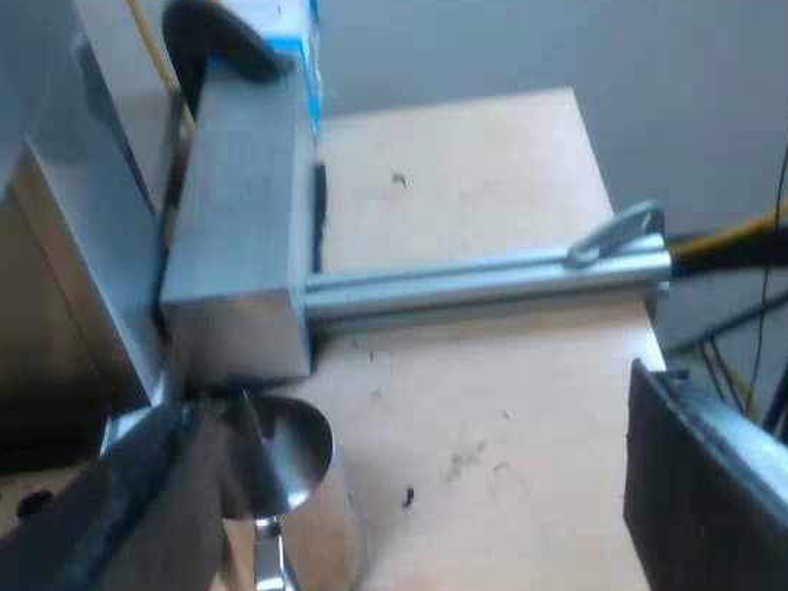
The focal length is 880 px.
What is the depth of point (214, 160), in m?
0.639
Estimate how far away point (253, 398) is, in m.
0.444
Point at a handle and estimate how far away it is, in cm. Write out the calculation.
Location: (276, 581)
Opposite edges: (255, 570), (288, 560)
Apparent size = sqrt((288 - 255)**2 + (570 - 560)**2) = 34 px
Physical size ~ 1.5 cm
Distance from the camera = focal length * physical size / apparent size = 880 * 1.5 / 34 = 38.8 cm
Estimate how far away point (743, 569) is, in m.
0.087
